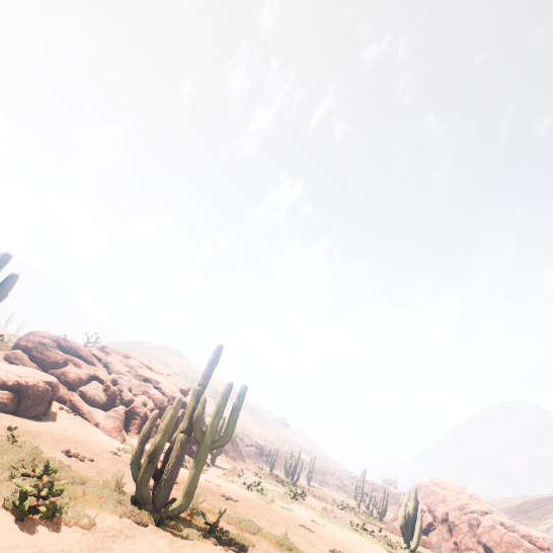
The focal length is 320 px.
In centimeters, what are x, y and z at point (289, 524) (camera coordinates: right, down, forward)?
(42, 867, 1083)

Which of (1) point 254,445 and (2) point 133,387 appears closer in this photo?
(2) point 133,387

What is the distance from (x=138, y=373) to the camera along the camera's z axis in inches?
750

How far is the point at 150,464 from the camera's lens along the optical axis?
649 centimetres

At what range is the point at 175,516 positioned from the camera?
6395mm

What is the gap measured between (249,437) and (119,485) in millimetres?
59157

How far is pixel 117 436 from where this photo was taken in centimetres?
1490

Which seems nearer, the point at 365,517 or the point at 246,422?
the point at 365,517

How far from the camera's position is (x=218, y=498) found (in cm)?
1053

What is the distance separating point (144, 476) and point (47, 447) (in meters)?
4.02

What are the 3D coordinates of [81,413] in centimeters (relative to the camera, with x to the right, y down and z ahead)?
(-933, 666, 1491)

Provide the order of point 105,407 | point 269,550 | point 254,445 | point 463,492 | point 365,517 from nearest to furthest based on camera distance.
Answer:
point 269,550, point 105,407, point 463,492, point 365,517, point 254,445

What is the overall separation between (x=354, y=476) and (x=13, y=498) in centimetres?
7167

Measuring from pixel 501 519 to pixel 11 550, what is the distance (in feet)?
93.1

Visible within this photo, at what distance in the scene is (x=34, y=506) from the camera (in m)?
3.97

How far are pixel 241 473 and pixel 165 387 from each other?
7675 mm

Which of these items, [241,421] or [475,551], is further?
[241,421]

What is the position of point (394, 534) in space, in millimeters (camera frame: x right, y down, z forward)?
(8744, 19361, 23400)

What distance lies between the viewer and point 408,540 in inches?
609

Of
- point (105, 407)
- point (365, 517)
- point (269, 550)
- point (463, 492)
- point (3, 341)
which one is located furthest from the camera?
point (365, 517)

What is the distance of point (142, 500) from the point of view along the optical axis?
6.30 m

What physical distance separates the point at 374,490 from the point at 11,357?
64828mm

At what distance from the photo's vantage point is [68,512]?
4642 millimetres
